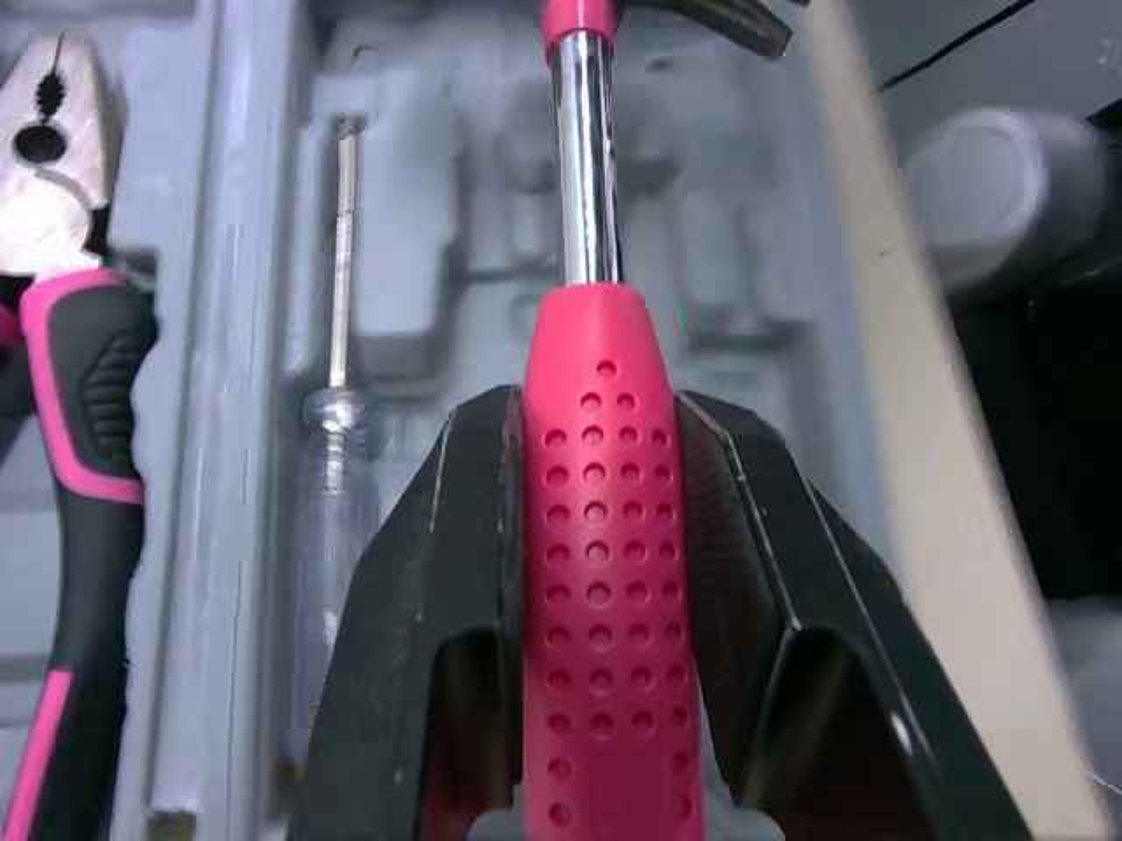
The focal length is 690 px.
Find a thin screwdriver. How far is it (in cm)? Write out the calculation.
Position in the image: (337, 515)
Edge pixels: (307, 439), (368, 443)
Size in pixels = √((368 − 307)² + (443 − 439)²) = 61 px
Real size ≈ 1.2 cm
Depth = focal length × real size / size in pixels = 690 × 1.2 / 61 = 13.6 cm
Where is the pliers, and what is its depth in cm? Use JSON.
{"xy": [88, 325], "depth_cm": 12.1}
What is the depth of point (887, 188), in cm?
17.6
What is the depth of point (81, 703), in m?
0.107
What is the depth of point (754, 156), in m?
0.153
